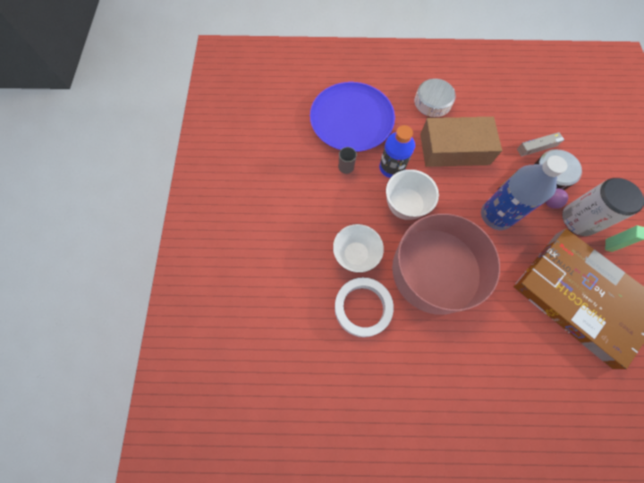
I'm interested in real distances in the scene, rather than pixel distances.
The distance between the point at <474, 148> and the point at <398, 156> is 16.9 cm.
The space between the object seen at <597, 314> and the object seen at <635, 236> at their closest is 3.8 cm.
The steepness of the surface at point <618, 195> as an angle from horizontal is 0 deg.
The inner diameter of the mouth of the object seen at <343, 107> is 18.2 cm.
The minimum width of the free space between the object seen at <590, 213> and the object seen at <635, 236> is 2.2 cm.
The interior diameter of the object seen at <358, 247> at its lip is 8.9 cm.
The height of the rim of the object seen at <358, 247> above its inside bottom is 3.6 cm.
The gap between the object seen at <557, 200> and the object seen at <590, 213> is 0.8 cm.
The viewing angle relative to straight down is 20 deg.
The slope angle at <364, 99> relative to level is 1 deg.
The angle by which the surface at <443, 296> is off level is 0 deg.
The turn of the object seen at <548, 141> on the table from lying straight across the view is 18 deg.
